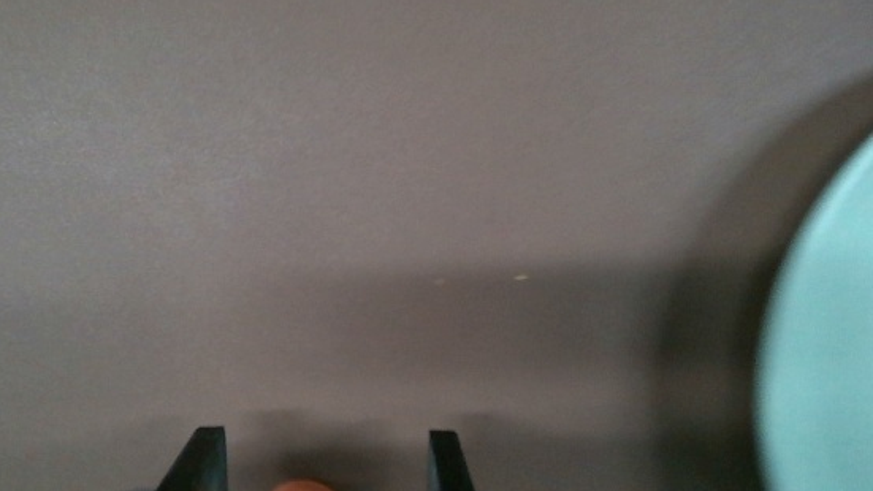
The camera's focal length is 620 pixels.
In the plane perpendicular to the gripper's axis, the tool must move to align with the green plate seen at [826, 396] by 0.138 m right and 0.015 m up.
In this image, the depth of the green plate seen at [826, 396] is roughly 0.169 m.
